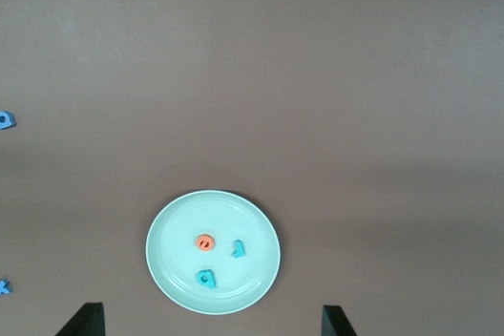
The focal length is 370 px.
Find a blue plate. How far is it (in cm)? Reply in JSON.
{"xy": [222, 280], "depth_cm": 57.3}
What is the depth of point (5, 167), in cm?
56.3
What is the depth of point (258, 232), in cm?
54.8
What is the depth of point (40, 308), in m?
0.620
